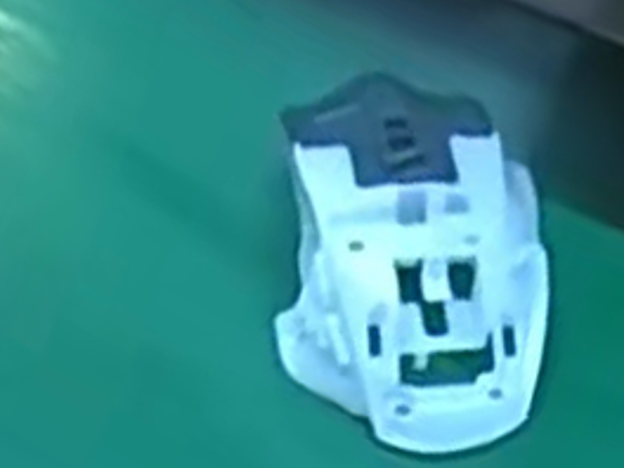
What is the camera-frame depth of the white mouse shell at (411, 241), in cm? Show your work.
Opposite edges: (411, 86), (411, 454)
True size across the line of sight: about 9.1 cm
Size in the image = 454 - 86 = 368 px
Focal length: about 1600 px
Depth = focal length * true size / size in the image = 1600 * 9.1 / 368 = 39.6 cm
